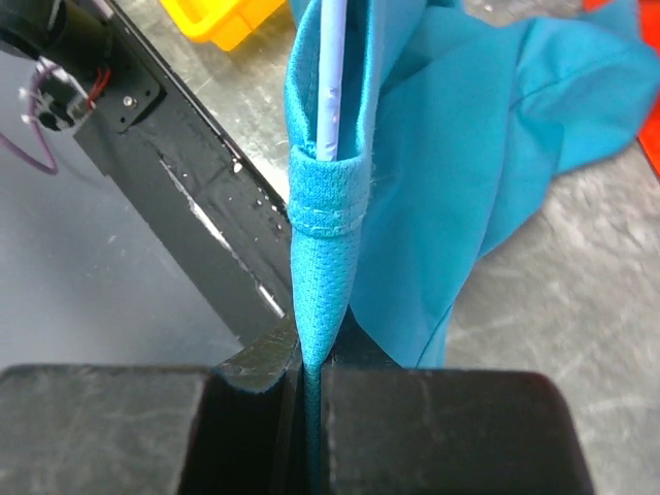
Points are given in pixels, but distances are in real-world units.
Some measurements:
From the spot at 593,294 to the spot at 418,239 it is 154 millimeters.
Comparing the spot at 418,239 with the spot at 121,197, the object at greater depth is the spot at 121,197.
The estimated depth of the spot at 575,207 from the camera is 341 millimeters.
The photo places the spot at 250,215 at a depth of 404 millimeters.
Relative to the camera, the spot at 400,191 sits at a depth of 349 millimeters.
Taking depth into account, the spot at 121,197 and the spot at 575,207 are 446 millimeters apart.
